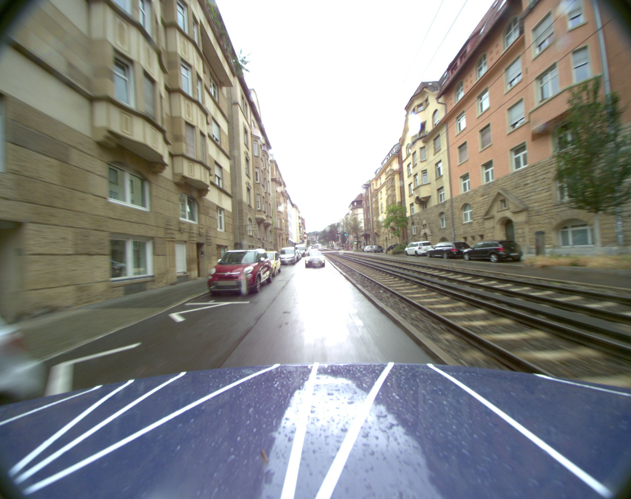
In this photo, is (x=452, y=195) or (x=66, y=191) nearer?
(x=66, y=191)

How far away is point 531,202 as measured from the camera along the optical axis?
16416 millimetres

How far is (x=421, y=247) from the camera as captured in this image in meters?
24.4

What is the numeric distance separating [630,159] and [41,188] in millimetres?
20993

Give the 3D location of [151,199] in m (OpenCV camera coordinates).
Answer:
(-6.99, -2.21, 9.35)

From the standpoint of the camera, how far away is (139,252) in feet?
30.5

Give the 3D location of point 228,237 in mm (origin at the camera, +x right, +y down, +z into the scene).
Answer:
(-6904, -1128, 17416)

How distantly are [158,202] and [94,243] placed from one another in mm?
3465

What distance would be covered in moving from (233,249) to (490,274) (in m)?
16.7

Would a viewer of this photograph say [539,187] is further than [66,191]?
Yes

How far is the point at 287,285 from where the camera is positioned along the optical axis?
1021 cm

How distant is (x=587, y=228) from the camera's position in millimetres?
13659

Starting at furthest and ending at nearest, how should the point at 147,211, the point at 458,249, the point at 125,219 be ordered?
the point at 458,249
the point at 147,211
the point at 125,219

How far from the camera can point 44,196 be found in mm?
5614

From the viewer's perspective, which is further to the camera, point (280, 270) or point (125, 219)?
point (280, 270)

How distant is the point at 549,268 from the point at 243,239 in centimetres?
2138

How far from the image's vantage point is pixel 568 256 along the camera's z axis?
1171 cm

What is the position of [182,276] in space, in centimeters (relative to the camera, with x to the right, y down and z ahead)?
(-682, 126, 1131)

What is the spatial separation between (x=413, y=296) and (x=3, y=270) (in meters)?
11.0

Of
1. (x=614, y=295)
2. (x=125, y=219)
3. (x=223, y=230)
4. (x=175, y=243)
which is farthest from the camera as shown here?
(x=223, y=230)

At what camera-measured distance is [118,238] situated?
786 centimetres

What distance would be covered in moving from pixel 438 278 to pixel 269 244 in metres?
26.1

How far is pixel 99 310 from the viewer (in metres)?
6.41
